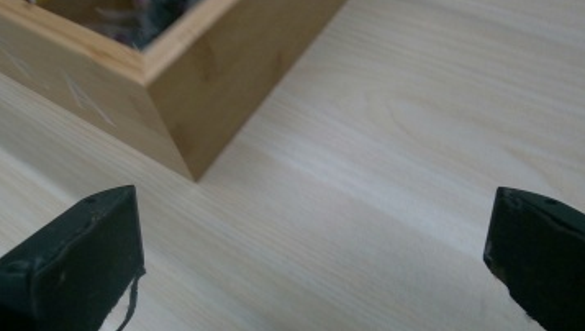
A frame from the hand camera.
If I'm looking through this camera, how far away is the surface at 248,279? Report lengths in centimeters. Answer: About 16.2 cm.
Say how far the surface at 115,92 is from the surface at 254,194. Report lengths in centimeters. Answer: About 8.1 cm.
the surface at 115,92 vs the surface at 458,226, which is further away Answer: The surface at 458,226.
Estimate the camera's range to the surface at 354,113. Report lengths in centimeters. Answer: About 21.3 cm.
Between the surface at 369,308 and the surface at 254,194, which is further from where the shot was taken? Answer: The surface at 254,194.
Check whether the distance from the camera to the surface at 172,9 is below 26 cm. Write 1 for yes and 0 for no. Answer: 1
